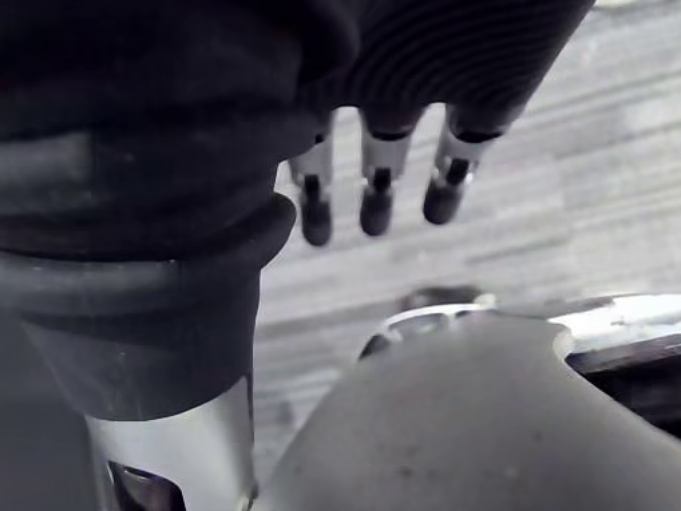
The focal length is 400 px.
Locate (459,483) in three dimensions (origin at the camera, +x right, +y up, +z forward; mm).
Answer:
(28, -53, 90)

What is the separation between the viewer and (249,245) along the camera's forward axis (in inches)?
2.55

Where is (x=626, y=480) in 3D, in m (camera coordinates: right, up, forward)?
(0.082, -0.065, 0.110)

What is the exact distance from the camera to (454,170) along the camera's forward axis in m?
0.149

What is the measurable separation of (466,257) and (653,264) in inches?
8.67

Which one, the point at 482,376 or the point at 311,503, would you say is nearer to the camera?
the point at 311,503

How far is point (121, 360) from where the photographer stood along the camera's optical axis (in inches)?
2.42

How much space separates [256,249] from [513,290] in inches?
20.64

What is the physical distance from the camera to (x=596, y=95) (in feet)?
1.762

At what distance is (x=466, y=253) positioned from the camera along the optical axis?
0.552m

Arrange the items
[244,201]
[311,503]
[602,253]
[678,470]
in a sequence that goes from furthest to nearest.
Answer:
[602,253] > [678,470] > [311,503] > [244,201]

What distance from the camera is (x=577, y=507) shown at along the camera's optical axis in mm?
80

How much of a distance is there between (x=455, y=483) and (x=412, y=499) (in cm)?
1.1

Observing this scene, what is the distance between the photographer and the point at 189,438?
0.233ft

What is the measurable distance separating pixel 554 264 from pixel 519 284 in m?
0.049

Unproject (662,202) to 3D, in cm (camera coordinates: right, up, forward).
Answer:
(39.7, 6.4, 50.0)

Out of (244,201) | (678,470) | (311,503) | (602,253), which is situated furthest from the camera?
(602,253)

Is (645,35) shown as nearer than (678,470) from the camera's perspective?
No

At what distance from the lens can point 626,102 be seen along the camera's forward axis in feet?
1.727

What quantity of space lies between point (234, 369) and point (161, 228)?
0.032 m

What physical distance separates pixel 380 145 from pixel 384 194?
0.137ft

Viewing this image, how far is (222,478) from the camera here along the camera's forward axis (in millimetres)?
78

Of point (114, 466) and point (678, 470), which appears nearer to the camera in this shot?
point (114, 466)
